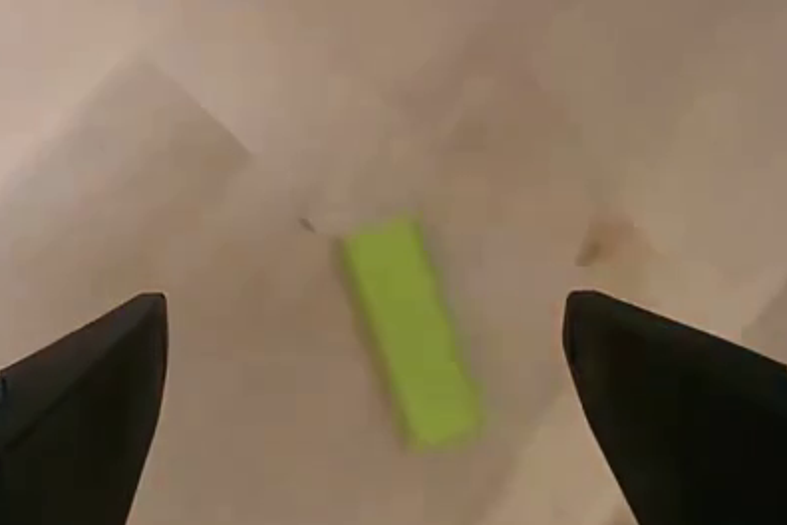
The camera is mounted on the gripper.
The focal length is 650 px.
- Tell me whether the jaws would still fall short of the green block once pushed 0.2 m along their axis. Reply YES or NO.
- NO
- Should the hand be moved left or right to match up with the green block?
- Right, I think.
